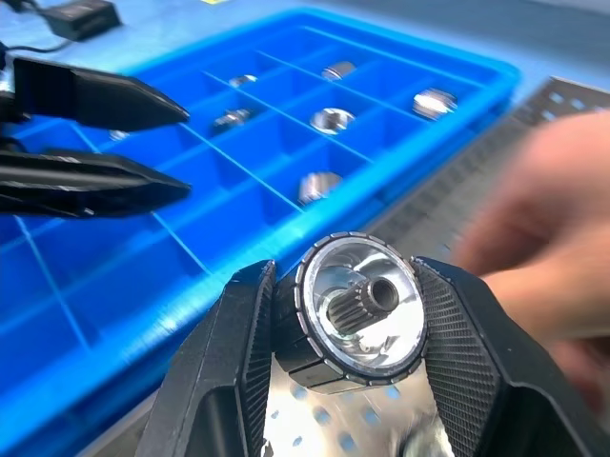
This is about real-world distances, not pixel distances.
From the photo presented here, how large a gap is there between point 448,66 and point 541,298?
225mm

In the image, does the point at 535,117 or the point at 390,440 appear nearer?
the point at 390,440

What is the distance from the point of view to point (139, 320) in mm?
136

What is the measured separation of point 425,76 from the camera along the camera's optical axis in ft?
0.893

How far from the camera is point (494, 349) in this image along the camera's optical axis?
0.207 ft

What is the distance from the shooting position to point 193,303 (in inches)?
5.56

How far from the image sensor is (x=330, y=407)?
0.159 metres

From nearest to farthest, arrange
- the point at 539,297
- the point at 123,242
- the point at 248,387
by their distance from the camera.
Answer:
the point at 248,387 → the point at 539,297 → the point at 123,242

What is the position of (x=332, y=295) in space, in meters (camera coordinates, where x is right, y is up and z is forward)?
(0.008, -0.017, 0.092)

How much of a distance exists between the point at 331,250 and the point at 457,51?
23.1 centimetres

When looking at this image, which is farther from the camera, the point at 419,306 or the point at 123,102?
the point at 123,102

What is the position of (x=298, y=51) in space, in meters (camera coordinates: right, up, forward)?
(0.000, 0.166, 0.357)

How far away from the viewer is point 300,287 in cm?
8.7

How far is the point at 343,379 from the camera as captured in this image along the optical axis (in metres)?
0.081

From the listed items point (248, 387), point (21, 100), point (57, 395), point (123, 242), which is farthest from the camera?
point (123, 242)

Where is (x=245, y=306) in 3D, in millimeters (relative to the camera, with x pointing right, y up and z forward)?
(-11, -16, 76)

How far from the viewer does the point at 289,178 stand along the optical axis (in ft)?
0.743

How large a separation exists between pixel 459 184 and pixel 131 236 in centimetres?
20.4

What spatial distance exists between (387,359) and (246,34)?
1.049 ft

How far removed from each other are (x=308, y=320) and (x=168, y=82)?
0.279 m

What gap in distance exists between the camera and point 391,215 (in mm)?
190

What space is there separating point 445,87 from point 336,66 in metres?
0.095

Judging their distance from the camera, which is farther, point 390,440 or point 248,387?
point 390,440
